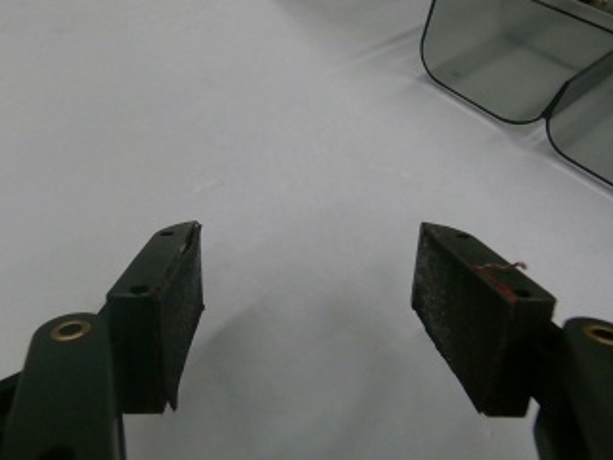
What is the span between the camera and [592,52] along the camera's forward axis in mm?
142

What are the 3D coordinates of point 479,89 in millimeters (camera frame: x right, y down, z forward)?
(71, -58, 178)

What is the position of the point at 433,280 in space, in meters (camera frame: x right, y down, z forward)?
(0.027, 0.011, 0.091)

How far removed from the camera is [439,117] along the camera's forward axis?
178 millimetres

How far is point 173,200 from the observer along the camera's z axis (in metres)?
0.14

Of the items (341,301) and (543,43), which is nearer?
(341,301)

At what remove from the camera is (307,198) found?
14.5cm

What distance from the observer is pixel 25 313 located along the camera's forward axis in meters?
0.11

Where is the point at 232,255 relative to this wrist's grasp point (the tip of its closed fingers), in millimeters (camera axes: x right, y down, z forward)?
(-22, 1, 15)

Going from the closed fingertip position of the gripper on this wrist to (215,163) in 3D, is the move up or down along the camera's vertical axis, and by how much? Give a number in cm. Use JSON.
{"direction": "up", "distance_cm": 3.2}

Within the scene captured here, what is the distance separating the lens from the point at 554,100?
15.6 cm

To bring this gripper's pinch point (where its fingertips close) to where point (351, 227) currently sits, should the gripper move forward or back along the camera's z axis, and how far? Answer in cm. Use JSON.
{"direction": "forward", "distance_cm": 2.6}

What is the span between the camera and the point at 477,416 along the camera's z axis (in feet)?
0.35

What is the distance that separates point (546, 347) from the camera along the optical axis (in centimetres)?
6.8

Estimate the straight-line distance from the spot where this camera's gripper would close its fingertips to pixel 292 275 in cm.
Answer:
1.5

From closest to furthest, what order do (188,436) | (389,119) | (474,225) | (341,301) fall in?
(188,436) → (341,301) → (474,225) → (389,119)

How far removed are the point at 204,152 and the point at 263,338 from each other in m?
0.08

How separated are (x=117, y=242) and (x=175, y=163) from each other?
0.04 m

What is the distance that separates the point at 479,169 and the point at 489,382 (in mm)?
106

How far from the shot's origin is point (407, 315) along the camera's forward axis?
0.403 ft

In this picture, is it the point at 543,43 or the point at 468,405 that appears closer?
the point at 468,405

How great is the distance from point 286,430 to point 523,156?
0.14 meters

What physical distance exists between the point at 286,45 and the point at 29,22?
0.13 m

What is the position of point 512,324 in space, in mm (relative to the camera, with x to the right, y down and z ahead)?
(32, 15, 68)

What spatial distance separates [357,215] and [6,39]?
0.635 ft

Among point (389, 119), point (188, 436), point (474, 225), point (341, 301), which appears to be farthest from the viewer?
point (389, 119)

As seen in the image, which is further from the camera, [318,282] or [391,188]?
[391,188]
